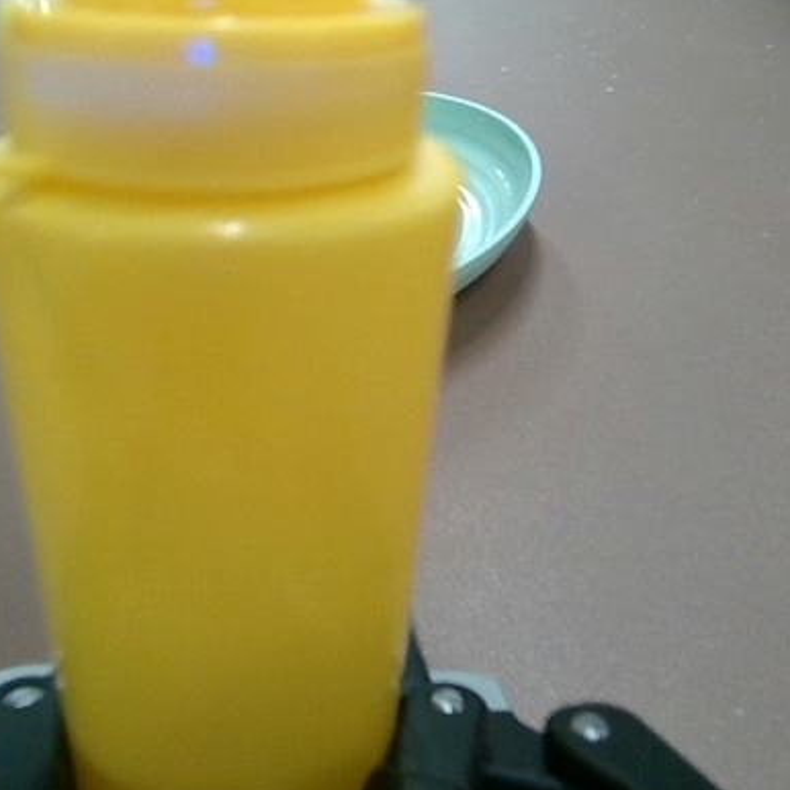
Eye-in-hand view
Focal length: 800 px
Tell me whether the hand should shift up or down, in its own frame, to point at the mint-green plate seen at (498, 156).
up
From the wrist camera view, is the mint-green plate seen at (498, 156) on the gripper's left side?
no
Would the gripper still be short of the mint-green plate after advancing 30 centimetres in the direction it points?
no
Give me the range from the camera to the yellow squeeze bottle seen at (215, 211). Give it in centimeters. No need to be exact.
about 7 centimetres
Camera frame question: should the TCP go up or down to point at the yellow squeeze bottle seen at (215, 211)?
up
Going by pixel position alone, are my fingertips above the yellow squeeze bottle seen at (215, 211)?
no
